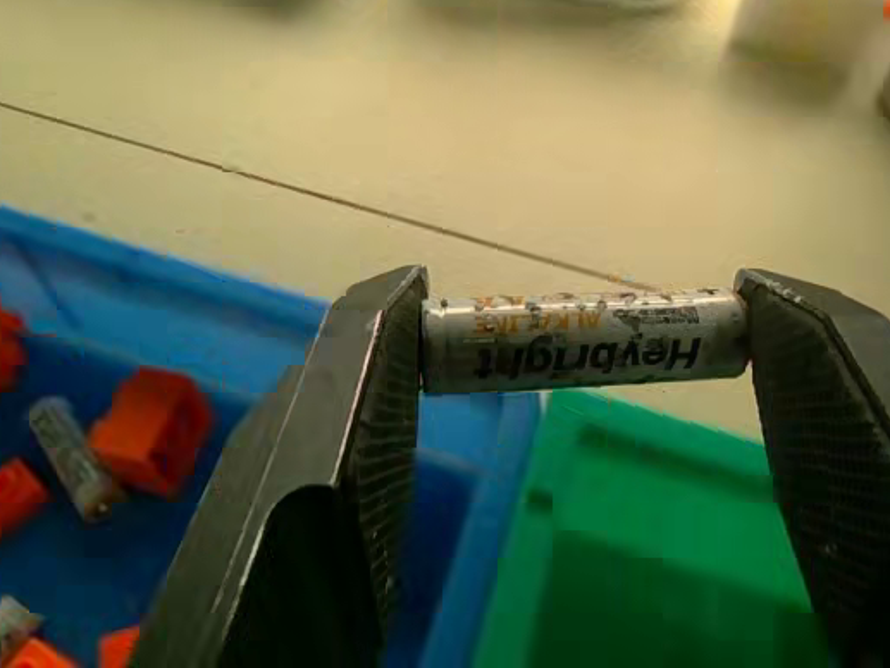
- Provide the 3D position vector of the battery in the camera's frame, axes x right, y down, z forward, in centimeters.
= (1.3, 1.2, 9.6)
